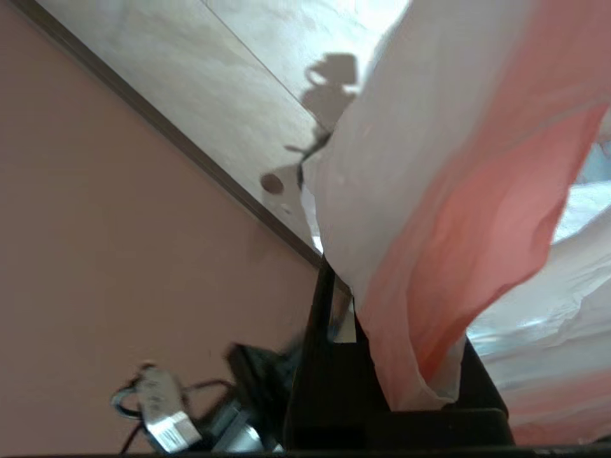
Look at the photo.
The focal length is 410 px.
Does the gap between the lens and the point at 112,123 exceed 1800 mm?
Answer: No.
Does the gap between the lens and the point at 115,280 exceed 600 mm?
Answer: Yes.
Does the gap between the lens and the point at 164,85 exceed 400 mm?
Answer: Yes.
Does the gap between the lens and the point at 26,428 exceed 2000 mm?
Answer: No.
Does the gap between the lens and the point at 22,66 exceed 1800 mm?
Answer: No.
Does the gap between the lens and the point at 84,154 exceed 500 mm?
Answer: Yes.
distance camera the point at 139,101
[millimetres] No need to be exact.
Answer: About 924 mm.
